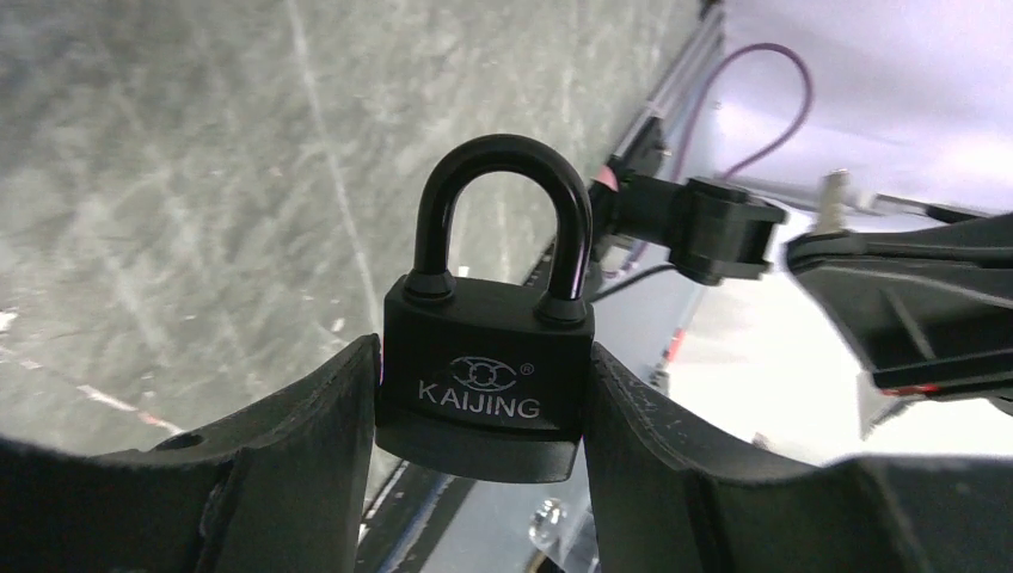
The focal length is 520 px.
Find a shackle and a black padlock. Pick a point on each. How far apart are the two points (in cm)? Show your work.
Shackle: pixel (511, 154), depth ≈ 11.4 cm
Black padlock: pixel (486, 339), depth ≈ 12.1 cm
Offset in the image plane ≈ 4.2 cm
Depth offset = 12.1 - 11.4 = 0.7 cm
Straight-line distance = sqrt(offset in the image plane^2 + depth offset^2) = sqrt(4.2^2 + 0.7^2) = 4.3 cm
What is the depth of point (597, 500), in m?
0.113
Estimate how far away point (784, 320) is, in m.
1.309
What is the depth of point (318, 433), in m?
0.090
